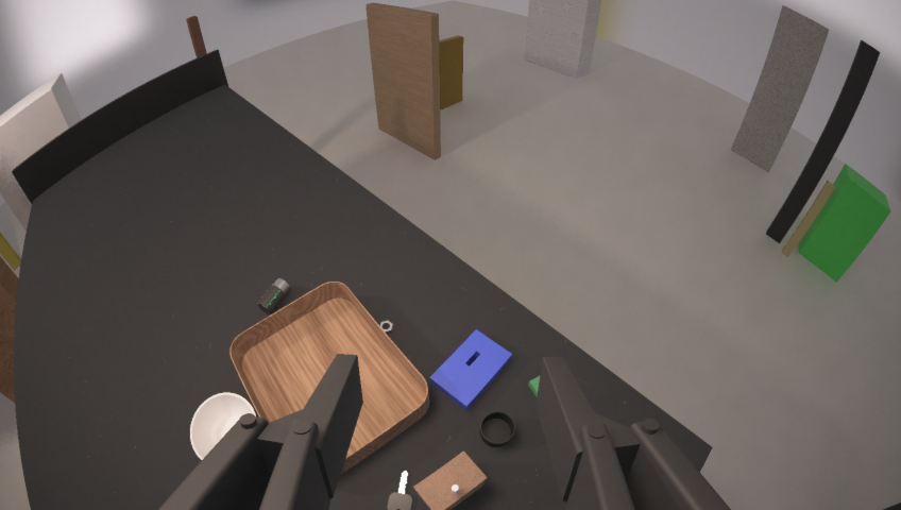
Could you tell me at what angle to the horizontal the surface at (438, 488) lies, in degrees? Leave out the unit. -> 0
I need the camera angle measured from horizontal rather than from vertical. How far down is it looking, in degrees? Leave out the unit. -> 48
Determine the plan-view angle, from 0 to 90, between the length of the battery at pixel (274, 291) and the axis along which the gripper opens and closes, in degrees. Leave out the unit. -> 67
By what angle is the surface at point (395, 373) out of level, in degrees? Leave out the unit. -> 0
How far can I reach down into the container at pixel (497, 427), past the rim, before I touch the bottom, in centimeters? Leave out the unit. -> 1.9
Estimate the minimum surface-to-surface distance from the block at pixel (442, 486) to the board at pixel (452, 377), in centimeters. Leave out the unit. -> 6.1
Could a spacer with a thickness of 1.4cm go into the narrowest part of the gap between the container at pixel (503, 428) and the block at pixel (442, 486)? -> yes
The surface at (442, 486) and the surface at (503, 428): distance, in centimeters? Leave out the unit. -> 10.9
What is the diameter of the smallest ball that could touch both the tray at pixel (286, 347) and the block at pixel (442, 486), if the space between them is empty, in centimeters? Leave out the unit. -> 6.7
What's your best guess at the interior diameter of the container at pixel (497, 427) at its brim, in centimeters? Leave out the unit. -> 3.5
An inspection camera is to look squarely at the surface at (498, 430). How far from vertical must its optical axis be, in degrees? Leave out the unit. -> 0
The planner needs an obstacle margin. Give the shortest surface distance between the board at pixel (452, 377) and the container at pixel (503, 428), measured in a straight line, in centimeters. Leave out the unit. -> 2.5
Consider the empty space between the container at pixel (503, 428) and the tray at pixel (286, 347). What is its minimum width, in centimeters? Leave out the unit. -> 6.4
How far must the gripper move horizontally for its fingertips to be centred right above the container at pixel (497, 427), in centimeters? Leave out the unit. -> 9.0
